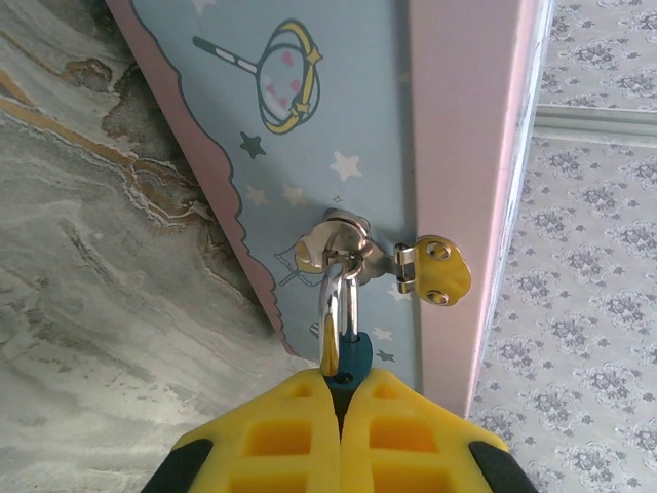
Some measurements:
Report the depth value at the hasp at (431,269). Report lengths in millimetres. Roughly 92 millimetres
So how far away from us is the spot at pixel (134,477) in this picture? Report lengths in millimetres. Roughly 124 millimetres
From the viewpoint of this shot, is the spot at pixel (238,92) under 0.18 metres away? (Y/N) Y
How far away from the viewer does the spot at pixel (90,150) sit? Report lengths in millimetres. Roughly 89 millimetres
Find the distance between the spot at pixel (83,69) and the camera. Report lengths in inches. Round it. Roughly 3 inches
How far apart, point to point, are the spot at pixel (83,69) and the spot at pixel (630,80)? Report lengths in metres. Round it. Roughly 0.74 metres
